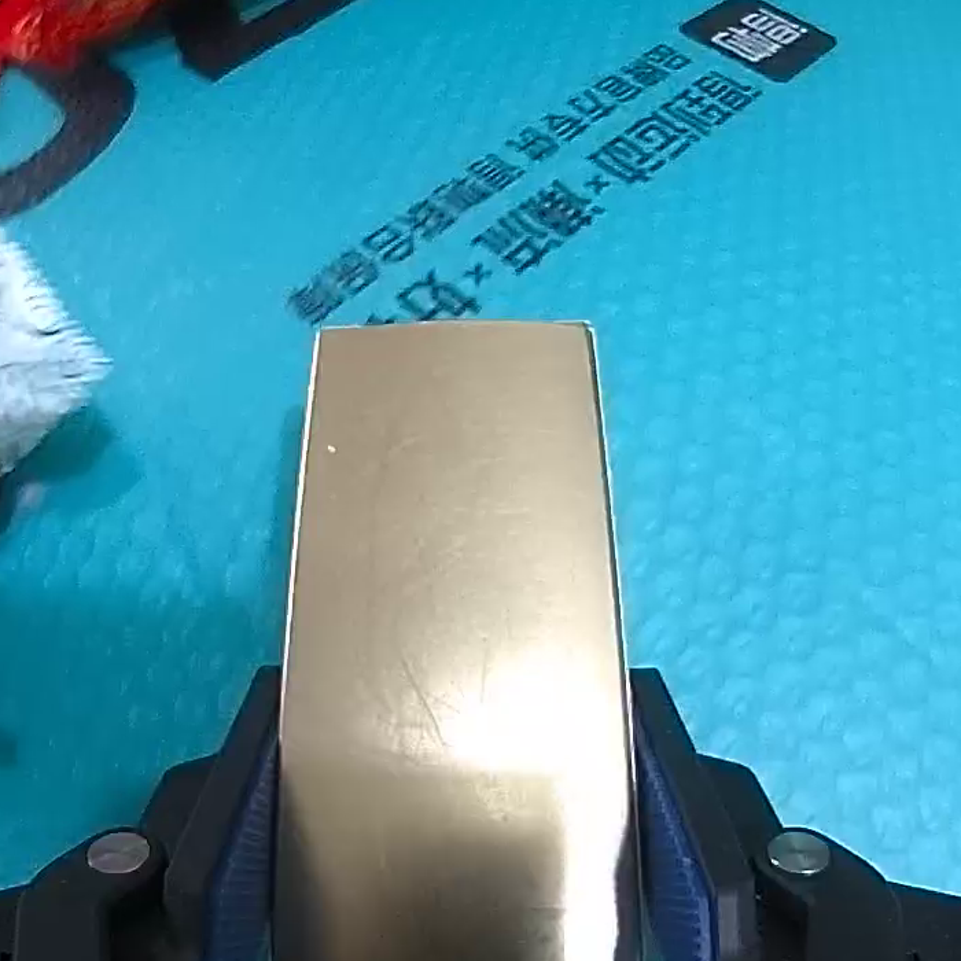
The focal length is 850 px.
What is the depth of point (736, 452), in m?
0.156
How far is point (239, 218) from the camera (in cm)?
19.8
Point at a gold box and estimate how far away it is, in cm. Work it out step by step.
Position in the image: (457, 628)
Edge pixels: (283, 668), (628, 668)
Apparent span = 628 − 283 = 345 px
True span ≈ 4.2 cm
Depth = focal length × true span ÷ apparent span = 850 × 4.2 ÷ 345 = 10.3 cm
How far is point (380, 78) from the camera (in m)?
0.220
